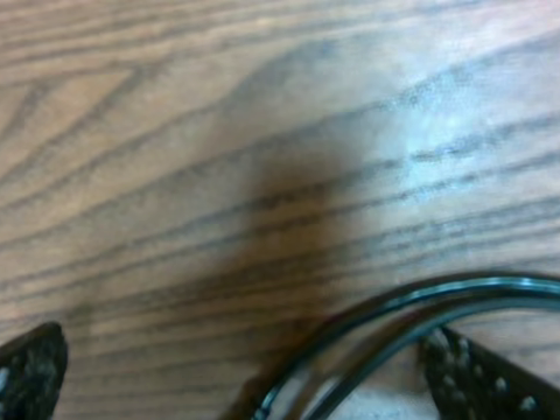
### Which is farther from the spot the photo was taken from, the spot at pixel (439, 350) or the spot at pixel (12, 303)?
the spot at pixel (12, 303)

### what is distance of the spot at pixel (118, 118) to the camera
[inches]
4.3in

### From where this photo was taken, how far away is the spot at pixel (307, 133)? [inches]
4.1in

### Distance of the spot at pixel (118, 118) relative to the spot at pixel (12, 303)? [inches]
2.8in

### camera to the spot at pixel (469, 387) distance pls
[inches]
3.2in

